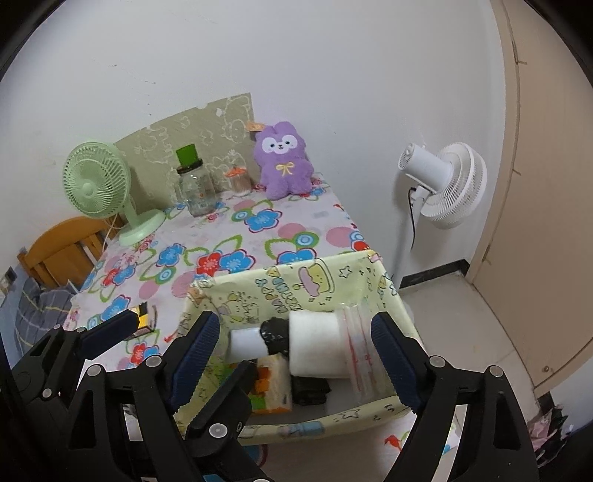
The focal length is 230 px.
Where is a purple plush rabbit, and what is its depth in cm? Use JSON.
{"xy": [278, 153], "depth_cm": 53.0}
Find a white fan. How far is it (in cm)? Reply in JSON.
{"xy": [451, 178], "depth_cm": 51.8}
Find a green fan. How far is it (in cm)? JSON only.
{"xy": [106, 180], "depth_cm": 37.6}
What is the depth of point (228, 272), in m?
0.38
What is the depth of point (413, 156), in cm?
52.2
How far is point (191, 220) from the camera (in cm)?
56.1
